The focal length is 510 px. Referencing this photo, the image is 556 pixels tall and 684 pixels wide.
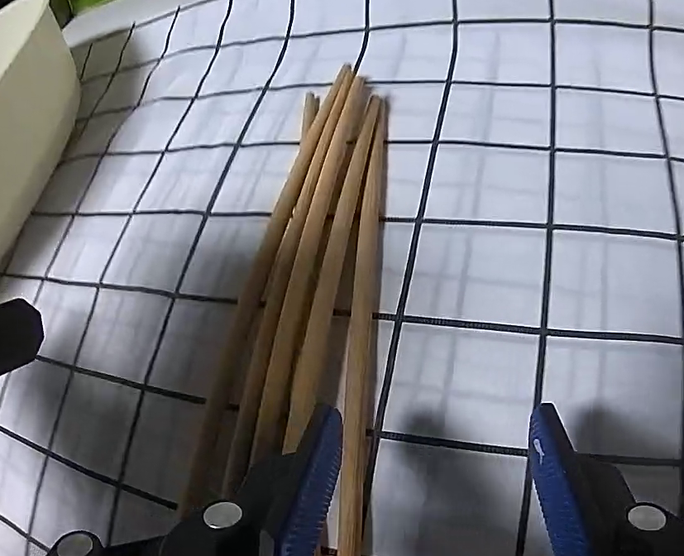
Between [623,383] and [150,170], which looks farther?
[150,170]

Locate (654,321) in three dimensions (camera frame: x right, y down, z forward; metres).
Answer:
(0.099, 0.013, 0.140)

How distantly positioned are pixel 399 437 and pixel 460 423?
0.063ft

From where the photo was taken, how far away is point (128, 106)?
0.290 metres

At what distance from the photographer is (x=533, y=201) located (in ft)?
0.577

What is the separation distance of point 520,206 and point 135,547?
161mm

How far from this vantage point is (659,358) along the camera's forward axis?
134mm

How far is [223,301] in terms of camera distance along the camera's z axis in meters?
0.194

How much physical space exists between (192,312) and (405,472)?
0.104 metres

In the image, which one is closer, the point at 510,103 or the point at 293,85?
the point at 510,103

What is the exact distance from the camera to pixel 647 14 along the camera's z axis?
0.179 meters

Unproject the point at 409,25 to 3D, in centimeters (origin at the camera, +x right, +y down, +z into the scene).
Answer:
(3.0, -13.0, 23.7)

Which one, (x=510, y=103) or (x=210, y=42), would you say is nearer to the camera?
(x=510, y=103)

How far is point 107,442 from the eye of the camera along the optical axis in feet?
0.593

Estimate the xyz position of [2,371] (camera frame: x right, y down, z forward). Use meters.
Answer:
(-0.096, 0.024, 0.117)

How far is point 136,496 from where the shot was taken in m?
0.166

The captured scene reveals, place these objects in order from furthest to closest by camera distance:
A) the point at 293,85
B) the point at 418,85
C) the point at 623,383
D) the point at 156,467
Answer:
the point at 293,85, the point at 418,85, the point at 156,467, the point at 623,383

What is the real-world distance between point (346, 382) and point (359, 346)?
0.041ft

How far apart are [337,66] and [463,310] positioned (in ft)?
0.494

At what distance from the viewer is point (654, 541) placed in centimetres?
6.0

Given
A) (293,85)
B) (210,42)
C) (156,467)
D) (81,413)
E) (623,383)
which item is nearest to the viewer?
(623,383)

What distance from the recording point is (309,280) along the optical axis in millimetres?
183

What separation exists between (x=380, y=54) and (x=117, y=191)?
0.153 meters
